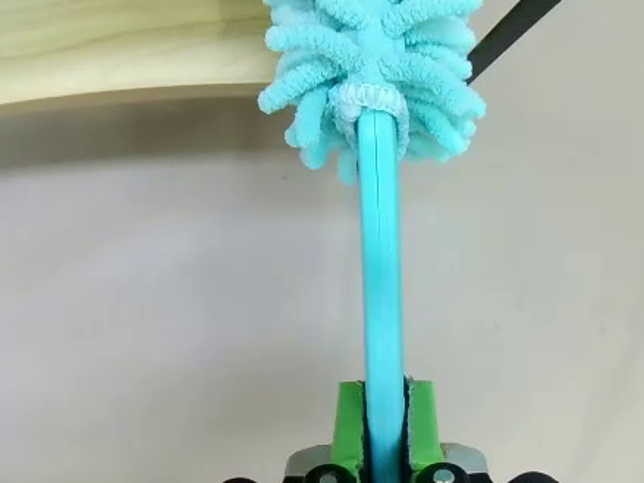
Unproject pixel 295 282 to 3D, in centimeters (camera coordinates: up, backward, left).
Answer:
(-2.7, -35.5, 1.8)

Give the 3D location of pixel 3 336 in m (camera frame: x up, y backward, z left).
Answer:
(-0.063, -0.321, 0.222)

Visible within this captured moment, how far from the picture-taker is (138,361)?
0.33 metres

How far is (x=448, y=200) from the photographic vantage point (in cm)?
37.6

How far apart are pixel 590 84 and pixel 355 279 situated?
0.27m

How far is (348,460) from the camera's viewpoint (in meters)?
0.11

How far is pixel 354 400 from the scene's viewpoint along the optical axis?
0.423 feet

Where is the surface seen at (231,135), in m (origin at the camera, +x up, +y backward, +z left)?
(0.072, -0.357, 0.063)

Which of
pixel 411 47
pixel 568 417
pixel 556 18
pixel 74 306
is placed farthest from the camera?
pixel 556 18

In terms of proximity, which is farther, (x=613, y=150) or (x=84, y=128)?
(x=613, y=150)

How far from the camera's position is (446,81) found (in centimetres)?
13.0

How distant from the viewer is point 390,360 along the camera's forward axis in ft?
0.41

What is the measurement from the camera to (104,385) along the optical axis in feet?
1.08

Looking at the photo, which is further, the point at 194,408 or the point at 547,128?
the point at 547,128

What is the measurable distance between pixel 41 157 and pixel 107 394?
16.8 cm

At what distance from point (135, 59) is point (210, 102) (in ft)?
0.55

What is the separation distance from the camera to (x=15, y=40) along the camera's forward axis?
185 mm

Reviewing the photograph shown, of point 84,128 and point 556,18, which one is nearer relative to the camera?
point 84,128

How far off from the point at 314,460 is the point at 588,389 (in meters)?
0.35

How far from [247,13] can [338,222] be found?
0.606 feet

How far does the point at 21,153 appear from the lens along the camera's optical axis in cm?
33.4

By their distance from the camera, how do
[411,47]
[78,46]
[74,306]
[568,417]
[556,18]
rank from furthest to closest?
[556,18]
[568,417]
[74,306]
[78,46]
[411,47]

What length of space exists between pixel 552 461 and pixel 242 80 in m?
0.36
